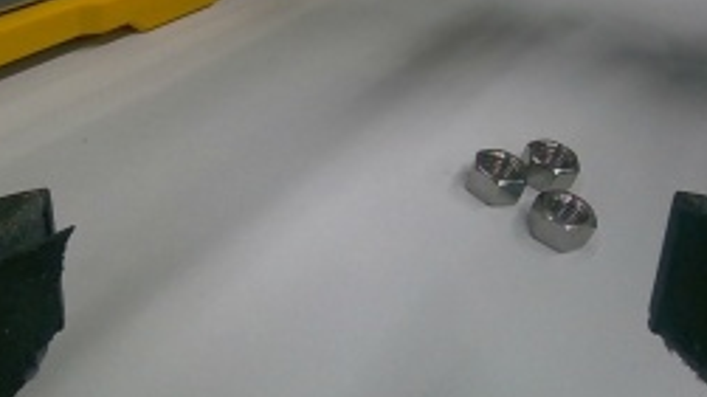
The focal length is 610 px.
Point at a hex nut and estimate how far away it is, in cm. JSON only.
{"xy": [553, 161], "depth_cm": 24.6}
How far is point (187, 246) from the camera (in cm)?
20.5
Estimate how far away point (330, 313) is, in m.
0.193
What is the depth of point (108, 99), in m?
0.257
